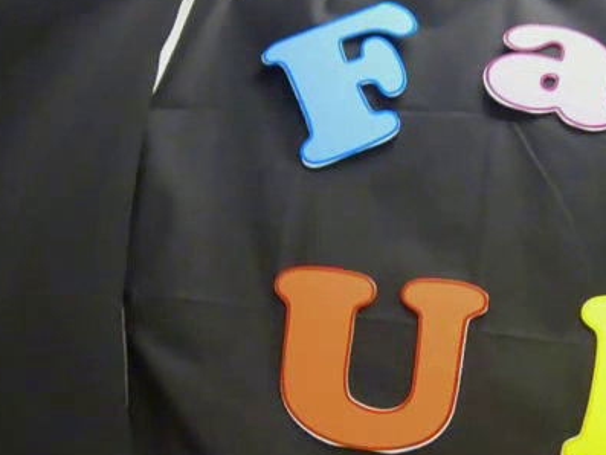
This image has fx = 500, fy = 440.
Taking depth into account, the surface at (567, 406) and the surface at (357, 249) are 40.2 cm apart.
The estimated depth of the surface at (457, 416) from the camera is 60.6 cm.
Along the camera's viewing axis, the surface at (567, 406) is 56.1 cm out.
